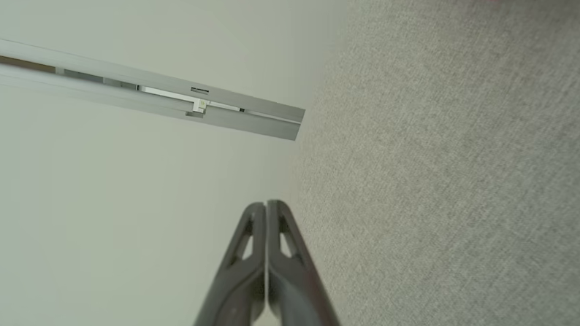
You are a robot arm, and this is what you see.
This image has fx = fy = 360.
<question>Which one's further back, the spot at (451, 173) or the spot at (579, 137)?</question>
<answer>spot at (451, 173)</answer>
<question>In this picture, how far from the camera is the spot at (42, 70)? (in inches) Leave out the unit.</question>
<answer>25.6</answer>
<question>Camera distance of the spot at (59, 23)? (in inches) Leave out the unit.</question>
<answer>24.1</answer>
